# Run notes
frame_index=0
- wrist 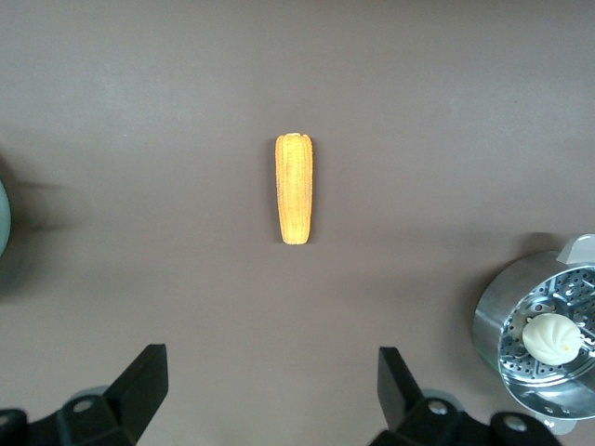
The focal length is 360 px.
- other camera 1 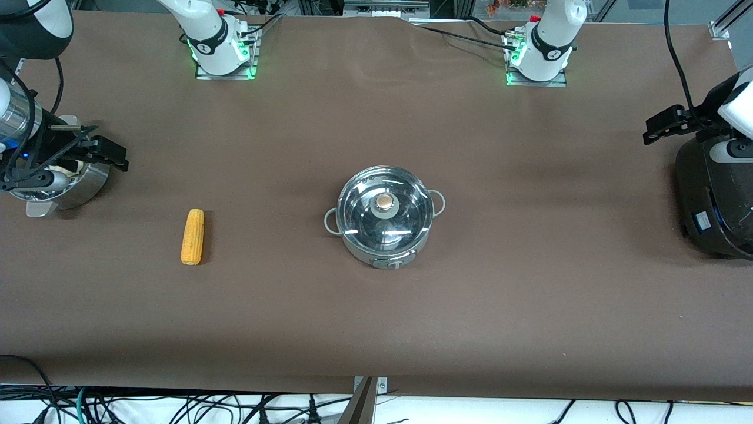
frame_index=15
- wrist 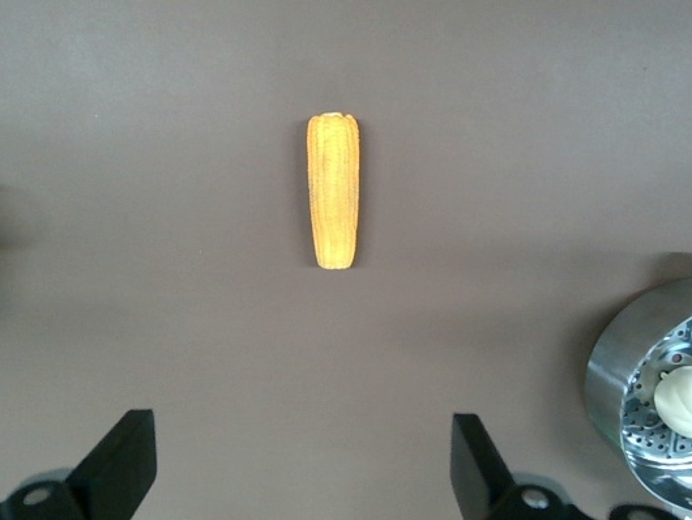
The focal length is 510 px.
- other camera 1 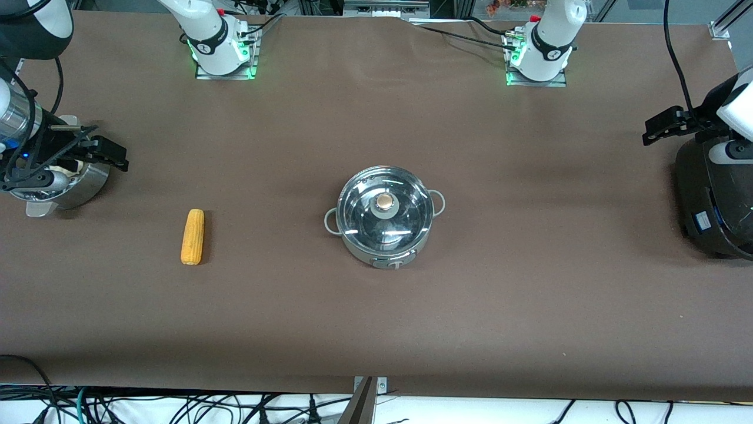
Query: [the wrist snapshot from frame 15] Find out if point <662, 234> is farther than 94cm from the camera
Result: No.
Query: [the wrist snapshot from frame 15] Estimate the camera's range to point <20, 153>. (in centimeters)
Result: About 51.5cm.
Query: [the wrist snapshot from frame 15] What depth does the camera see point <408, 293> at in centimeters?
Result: About 55.9cm.
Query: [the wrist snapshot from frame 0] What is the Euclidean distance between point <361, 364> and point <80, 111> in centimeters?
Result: About 57.7cm.
